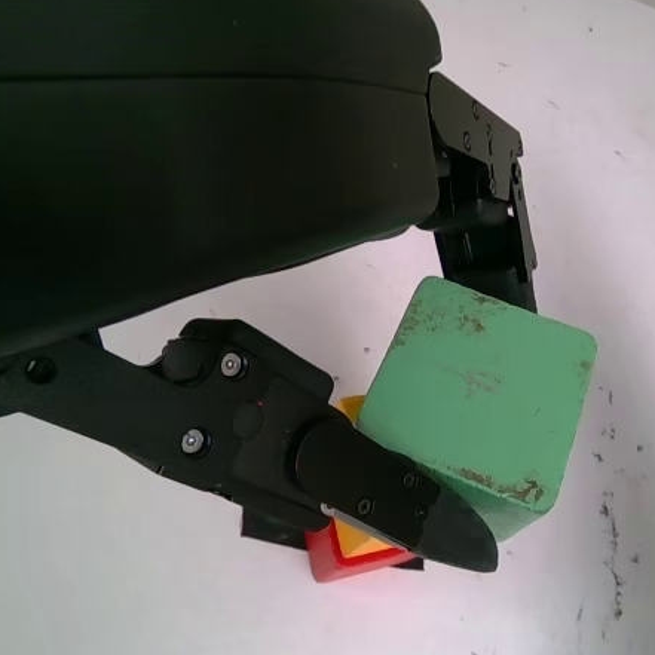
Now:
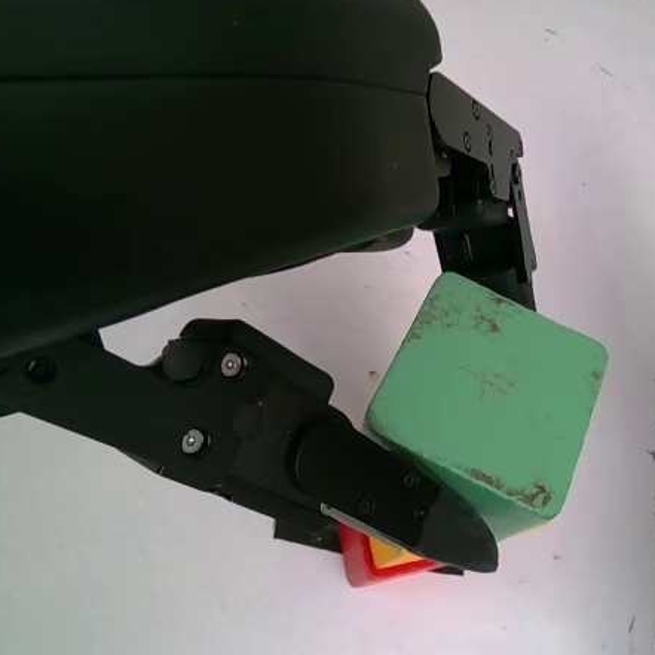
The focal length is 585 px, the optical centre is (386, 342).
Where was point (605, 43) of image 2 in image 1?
[553, 78]
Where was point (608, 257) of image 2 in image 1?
[556, 274]
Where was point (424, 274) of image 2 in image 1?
[387, 283]
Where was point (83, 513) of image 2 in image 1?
[53, 514]
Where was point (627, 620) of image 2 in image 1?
[575, 610]
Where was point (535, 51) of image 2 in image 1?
[490, 82]
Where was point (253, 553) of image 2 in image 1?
[222, 551]
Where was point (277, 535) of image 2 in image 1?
[246, 534]
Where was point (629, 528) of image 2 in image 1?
[576, 524]
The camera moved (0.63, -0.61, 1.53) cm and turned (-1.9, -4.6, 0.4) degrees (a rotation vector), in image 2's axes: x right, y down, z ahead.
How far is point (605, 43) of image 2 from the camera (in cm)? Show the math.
Match in image 1: (553, 78)
Lens distortion: small
Corrected for the turn = (553, 78) rotated by (1.9, 4.6, -0.4) degrees = (606, 45)
Parallax in y = 45 − 43 = 2 px, too small to triangulate
Depth ≈ 37.7 cm
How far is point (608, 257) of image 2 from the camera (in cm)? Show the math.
Match in image 1: (556, 274)
Lens distortion: small
Corrected for the turn = (556, 274) rotated by (1.9, 4.6, -0.4) degrees = (609, 251)
Parallax in y = 251 − 257 = -6 px, too small to triangulate
Depth ≈ 32.8 cm
